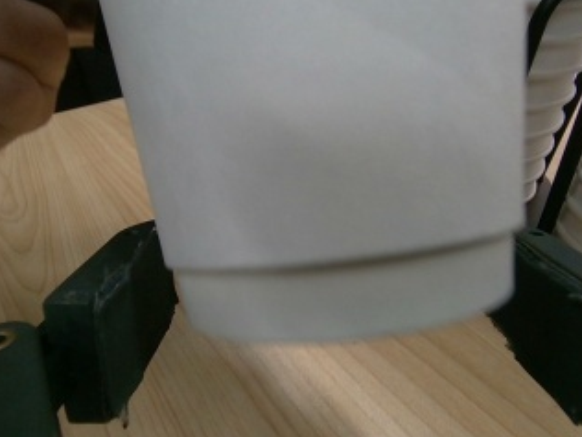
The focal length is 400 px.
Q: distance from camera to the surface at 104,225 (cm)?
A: About 24.4 cm.
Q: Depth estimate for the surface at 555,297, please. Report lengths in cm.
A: About 7.0 cm.
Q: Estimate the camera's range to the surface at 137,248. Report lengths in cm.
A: About 7.9 cm.
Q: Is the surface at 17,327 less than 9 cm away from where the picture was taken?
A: Yep.
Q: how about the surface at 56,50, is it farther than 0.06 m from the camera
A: Yep.
